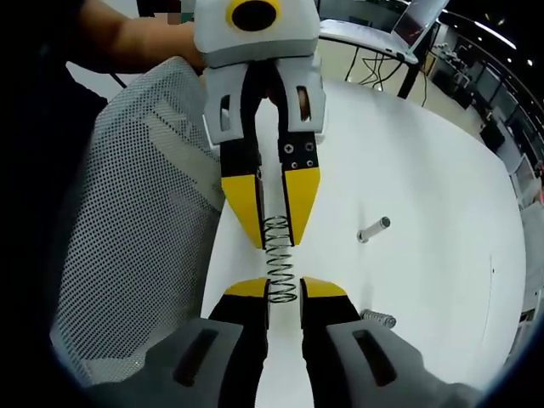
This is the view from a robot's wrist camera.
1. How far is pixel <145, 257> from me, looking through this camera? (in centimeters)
The distance between the lens and pixel <145, 257> is 14.8 centimeters.
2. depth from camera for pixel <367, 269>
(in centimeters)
Along the camera's viewing axis, pixel <367, 269> is 18.7 centimeters out.
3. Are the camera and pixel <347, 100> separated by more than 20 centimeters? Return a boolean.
true
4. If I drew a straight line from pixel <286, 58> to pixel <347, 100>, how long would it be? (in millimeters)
The 3D distance between pixel <286, 58> and pixel <347, 100> comes to 310 millimeters.
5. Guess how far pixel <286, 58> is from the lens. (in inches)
Seen from the camera, pixel <286, 58> lies at a depth of 3.7 inches.
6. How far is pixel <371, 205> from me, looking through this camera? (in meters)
From the viewpoint of this photo, pixel <371, 205> is 0.224 meters away.
